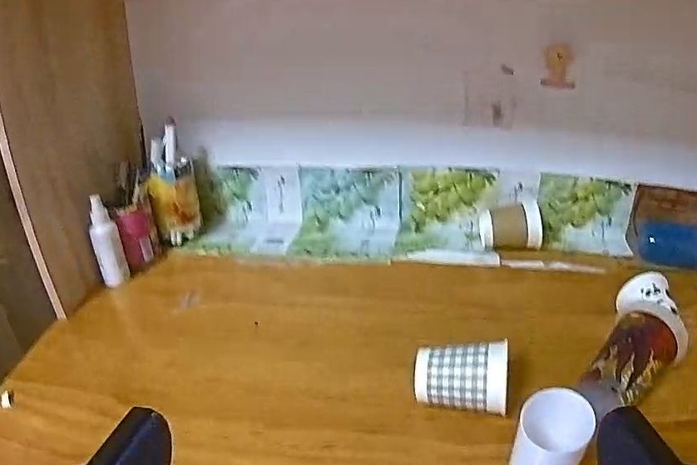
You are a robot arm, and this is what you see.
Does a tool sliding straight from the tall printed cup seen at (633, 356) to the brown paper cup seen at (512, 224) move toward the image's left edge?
Yes.

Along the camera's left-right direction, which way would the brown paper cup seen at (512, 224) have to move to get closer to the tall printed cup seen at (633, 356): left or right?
Right.

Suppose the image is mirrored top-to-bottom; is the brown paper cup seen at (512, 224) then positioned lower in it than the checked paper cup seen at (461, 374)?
Yes.

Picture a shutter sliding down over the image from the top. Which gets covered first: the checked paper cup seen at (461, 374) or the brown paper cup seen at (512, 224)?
The brown paper cup.

